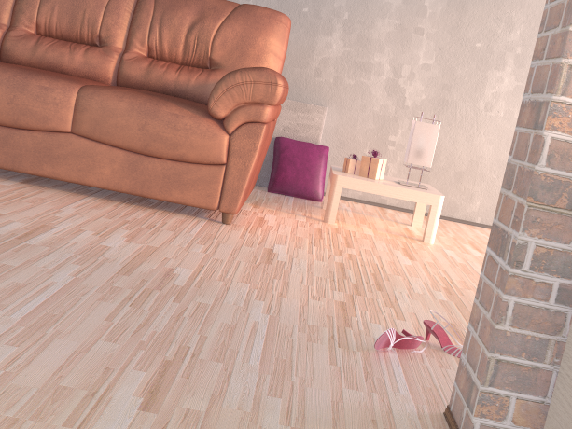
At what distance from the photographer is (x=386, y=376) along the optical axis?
73.1 inches

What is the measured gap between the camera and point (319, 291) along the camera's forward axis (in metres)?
2.55

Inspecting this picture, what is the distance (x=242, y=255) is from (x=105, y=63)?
150cm

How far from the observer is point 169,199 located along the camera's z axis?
338 centimetres

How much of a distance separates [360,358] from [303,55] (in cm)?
331

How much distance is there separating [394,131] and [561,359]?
144 inches

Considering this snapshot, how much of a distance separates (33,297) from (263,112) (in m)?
1.59

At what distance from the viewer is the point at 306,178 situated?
15.5 ft

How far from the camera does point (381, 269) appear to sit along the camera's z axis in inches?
122

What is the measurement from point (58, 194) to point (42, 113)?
0.33 m

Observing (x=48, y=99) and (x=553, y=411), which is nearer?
(x=553, y=411)

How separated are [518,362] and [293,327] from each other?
0.75 meters

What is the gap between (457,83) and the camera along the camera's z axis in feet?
16.4

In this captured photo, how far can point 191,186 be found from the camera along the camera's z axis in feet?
11.0

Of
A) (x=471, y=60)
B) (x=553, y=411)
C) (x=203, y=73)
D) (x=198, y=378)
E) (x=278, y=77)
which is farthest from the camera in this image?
(x=471, y=60)

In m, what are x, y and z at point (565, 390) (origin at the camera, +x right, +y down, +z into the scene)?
(0.46, 0.29, 1.35)

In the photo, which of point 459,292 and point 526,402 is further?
point 459,292

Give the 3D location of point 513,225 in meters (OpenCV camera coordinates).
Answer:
(0.41, 0.02, 1.47)

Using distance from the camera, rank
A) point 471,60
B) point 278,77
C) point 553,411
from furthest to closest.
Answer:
point 471,60, point 278,77, point 553,411

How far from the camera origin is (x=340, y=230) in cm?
384

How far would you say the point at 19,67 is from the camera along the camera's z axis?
3470 millimetres

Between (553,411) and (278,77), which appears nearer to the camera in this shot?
(553,411)

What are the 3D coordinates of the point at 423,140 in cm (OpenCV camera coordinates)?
(68, -37, 409)
